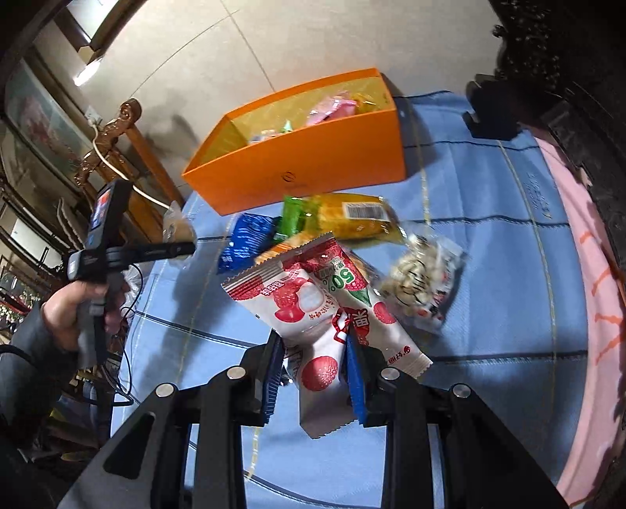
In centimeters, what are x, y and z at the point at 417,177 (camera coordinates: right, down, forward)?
(14.6, -12.7, 30.7)

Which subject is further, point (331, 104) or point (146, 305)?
point (146, 305)

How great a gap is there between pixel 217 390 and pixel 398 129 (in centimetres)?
29.6

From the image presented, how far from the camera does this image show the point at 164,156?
0.64 m

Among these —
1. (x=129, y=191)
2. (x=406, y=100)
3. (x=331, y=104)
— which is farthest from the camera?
(x=406, y=100)

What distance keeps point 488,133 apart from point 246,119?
48.5cm

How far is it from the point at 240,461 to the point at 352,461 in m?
0.19

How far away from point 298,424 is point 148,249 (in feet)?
0.81

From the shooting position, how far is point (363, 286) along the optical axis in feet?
0.42

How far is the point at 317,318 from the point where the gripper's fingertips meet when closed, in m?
0.02

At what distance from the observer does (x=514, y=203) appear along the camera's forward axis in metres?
0.23

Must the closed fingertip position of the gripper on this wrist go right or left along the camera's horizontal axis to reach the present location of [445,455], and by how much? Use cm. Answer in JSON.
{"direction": "right", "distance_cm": 3.8}

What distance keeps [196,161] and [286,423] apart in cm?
42.0

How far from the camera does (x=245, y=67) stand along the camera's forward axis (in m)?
0.36

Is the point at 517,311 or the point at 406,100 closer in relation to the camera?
the point at 517,311

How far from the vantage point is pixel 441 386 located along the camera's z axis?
7.14 inches

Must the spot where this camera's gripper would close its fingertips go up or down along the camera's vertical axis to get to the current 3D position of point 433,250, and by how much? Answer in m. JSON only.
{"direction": "up", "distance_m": 0.052}

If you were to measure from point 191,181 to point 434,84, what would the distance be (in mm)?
475

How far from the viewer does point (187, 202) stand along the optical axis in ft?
1.70

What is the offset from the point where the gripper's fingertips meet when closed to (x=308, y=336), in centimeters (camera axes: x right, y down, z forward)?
(-0.4, -0.4, -2.1)

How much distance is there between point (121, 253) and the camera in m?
0.19

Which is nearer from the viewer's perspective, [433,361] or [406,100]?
[433,361]

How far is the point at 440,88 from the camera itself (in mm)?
319

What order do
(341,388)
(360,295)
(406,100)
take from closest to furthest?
1. (341,388)
2. (360,295)
3. (406,100)

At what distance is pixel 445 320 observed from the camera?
21.0 centimetres

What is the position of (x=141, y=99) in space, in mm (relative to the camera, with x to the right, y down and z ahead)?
(-488, -470, 421)

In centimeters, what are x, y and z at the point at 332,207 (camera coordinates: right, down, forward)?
(2.0, -6.7, 26.6)
